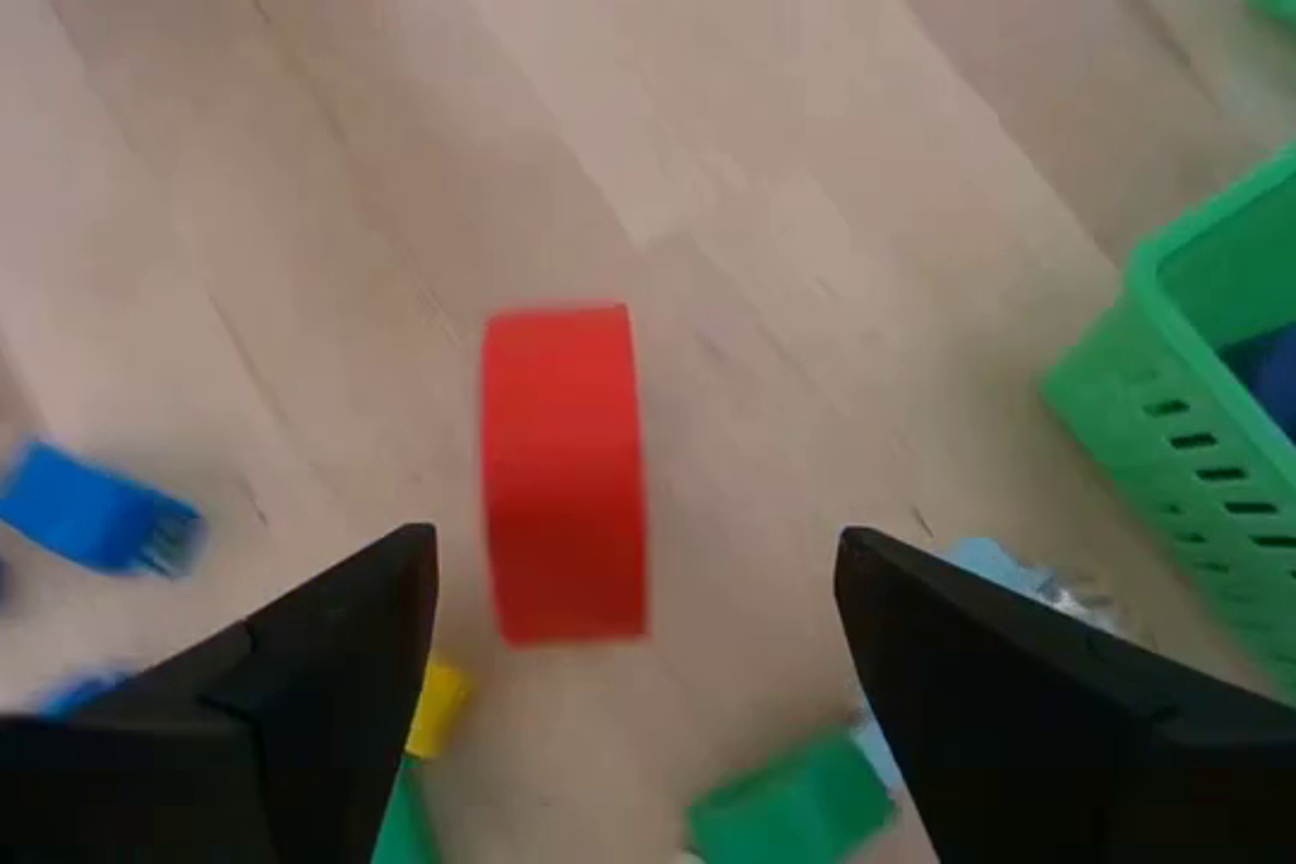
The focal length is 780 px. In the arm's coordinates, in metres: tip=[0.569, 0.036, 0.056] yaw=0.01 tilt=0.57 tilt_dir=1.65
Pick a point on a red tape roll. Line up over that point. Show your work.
Red tape roll: at (565, 471)
Where the gripper would land: (644, 568)
Gap right in the image: about -0.012 m
Gap up in the image: about 0.014 m
Image right, in the arm's axes = (cos(yaw), sin(yaw)) = (cos(0.01), sin(0.01)) = (1.000, 0.010)
Image up, in the arm's axes = (-sin(yaw), cos(yaw)) = (-0.010, 1.000)
Move = gap right * image right + gap up * image up = -0.012 * (1.000, 0.010) + 0.014 * (-0.010, 1.000) = (-0.012, 0.014) m
New position = tip + move = (0.569, 0.036) + (-0.012, 0.014) = (0.557, 0.050) m
Length of the move = sqrt((-0.012)^2 + 0.014^2) = 0.018 m
Lined up to begin with (within 0.02 m)? 0.018 < 0.02, so yes
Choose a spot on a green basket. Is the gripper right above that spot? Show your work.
Green basket: at (1225, 409)
Where the gripper would land: (644, 568)
Gap right in the image: about 0.089 m
Gap up in the image: about 0.024 m
Image right, in the arm's axes = (cos(yaw), sin(yaw)) = (cos(0.01), sin(0.01)) = (1.000, 0.010)
Image up, in the arm's axes = (-sin(yaw), cos(yaw)) = (-0.010, 1.000)
Move = gap right * image right + gap up * image up = 0.089 * (1.000, 0.010) + 0.024 * (-0.010, 1.000) = (0.089, 0.025) m
New position = tip + move = (0.569, 0.036) + (0.089, 0.025) = (0.658, 0.061) m
Length of the move = sqrt(0.089^2 + 0.025^2) = 0.092 m
Lined up (within 0.02 m)? 0.092 >= 0.02, so no
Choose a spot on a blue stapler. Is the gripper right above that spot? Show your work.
Blue stapler: at (92, 510)
Where the gripper would land: (644, 568)
Gap right in the image: about -0.109 m
Gap up in the image: about 0.013 m
Image right, in the arm's axes = (cos(yaw), sin(yaw)) = (cos(0.01), sin(0.01)) = (1.000, 0.010)
Image up, in the arm's axes = (-sin(yaw), cos(yaw)) = (-0.010, 1.000)
Move = gap right * image right + gap up * image up = -0.109 * (1.000, 0.010) + 0.013 * (-0.010, 1.000) = (-0.109, 0.012) m
New position = tip + move = (0.569, 0.036) + (-0.109, 0.012) = (0.460, 0.048) m
Length of the move = sqrt((-0.109)^2 + 0.012^2) = 0.110 m
Lined up (within 0.02 m)? 0.110 >= 0.02, so no
